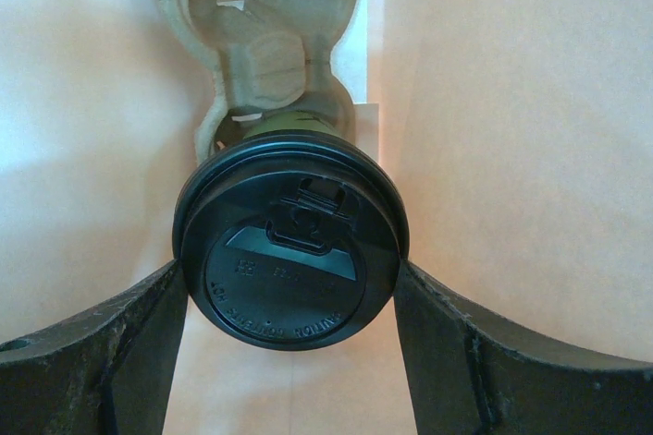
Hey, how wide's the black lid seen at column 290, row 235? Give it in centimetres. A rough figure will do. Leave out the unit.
8
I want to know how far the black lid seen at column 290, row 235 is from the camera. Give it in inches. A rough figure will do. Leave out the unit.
5
